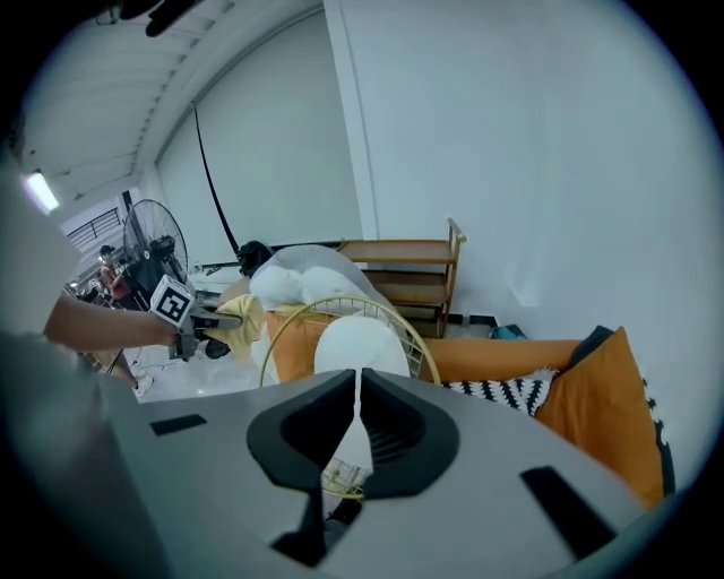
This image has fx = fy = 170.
What is the distance between the camera and the point at (344, 319) in centimeters? Roughly is fine. 50 centimeters
Depth of the spot at (360, 339) from the viewer in centimeters? Roughly is fine. 44 centimeters
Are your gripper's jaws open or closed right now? They are nearly closed, with only a narrow gap between the tips.
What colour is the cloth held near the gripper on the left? Pale yellow
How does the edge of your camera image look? The corners are black and the view is curved, as with a fisheye lens.
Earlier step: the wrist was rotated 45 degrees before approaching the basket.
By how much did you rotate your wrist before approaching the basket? 45 degrees
